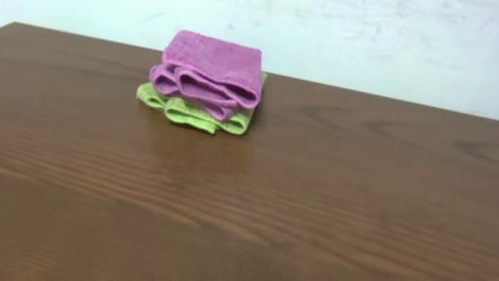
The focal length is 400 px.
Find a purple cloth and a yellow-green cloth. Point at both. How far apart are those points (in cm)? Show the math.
Purple cloth: pixel (207, 71), depth ≈ 42.6 cm
Yellow-green cloth: pixel (183, 112), depth ≈ 44.2 cm
Difference across the image ≈ 4.9 cm
Depth difference = 44.2 − 42.6 = 1.6 cm
Distance = √(difference across the image² + depth difference²) = √(4.9² + 1.6²) = 5.2 cm
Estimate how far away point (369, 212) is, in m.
0.374
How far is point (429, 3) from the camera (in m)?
0.537
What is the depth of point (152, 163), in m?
0.402
